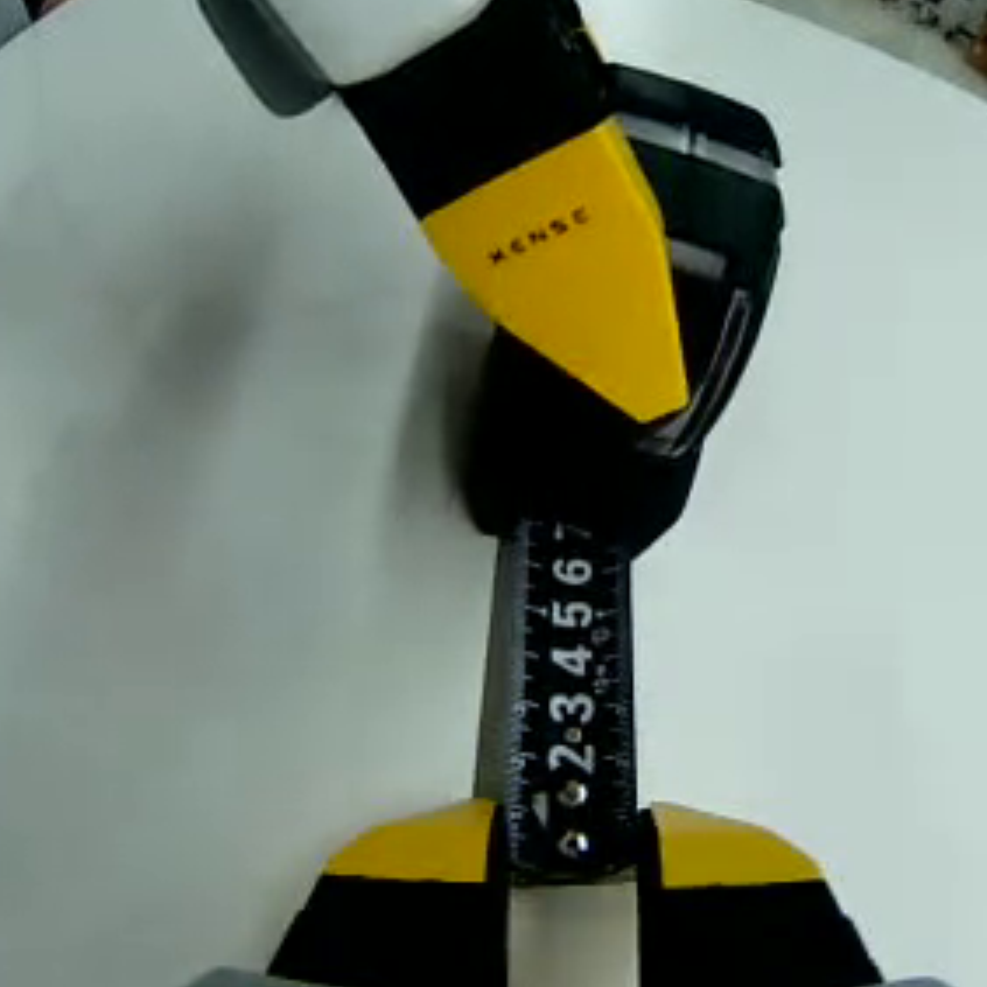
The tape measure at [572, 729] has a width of 0.8 inches.
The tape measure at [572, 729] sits 4.7 inches from the camera.
